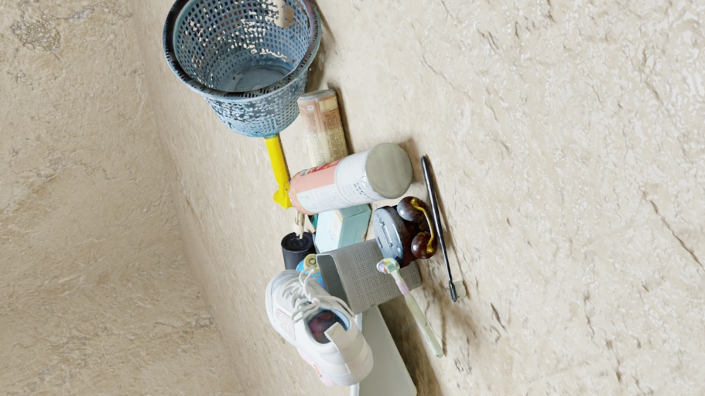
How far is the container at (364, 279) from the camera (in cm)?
98.2
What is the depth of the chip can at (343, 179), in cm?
96.1
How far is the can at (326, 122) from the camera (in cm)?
106.4
